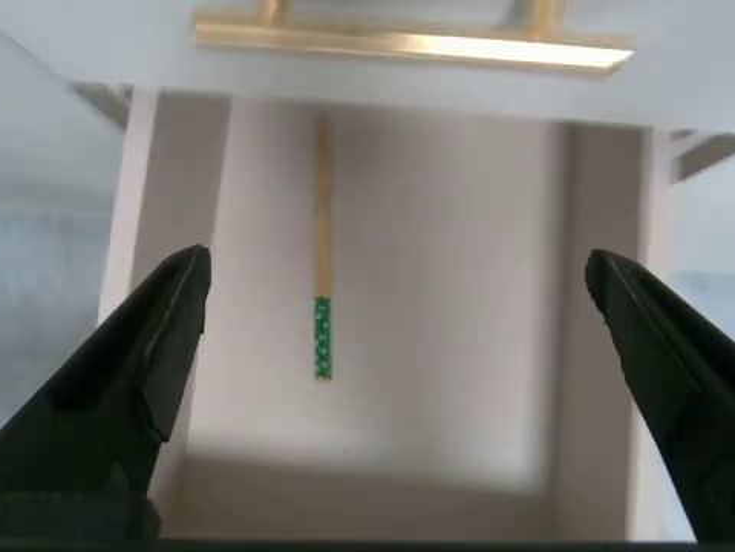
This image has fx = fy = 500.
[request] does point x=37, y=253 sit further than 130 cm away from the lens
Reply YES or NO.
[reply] NO
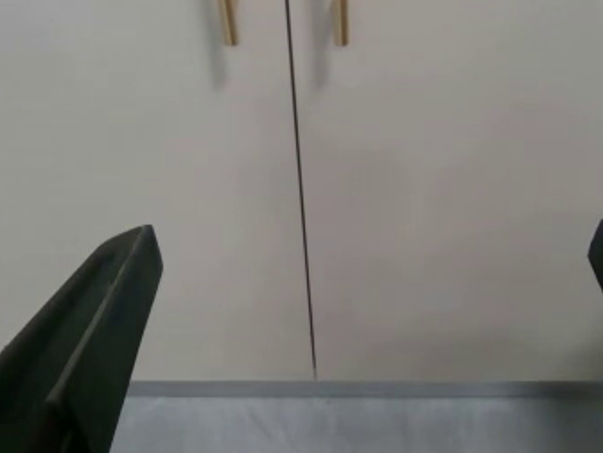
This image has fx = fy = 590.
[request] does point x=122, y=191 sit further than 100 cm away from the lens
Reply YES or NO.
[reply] NO
